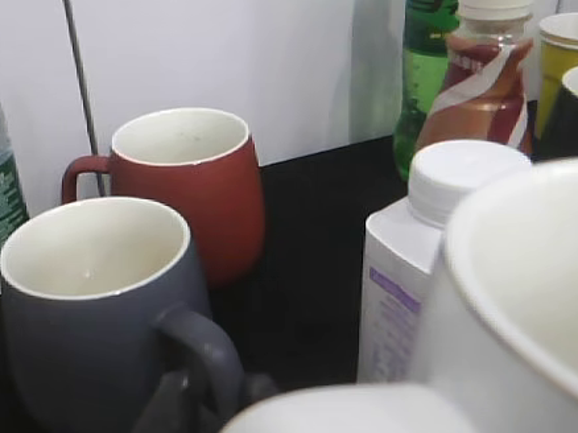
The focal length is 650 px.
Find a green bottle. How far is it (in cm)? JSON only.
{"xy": [420, 90], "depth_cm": 41.9}
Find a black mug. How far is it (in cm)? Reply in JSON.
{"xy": [106, 309], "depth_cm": 23.8}
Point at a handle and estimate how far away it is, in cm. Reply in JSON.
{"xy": [91, 163], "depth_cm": 37.3}
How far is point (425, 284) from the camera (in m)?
0.224
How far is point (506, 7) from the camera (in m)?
0.289
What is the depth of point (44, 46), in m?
0.403
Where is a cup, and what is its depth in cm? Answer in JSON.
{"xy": [211, 182], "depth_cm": 33.0}
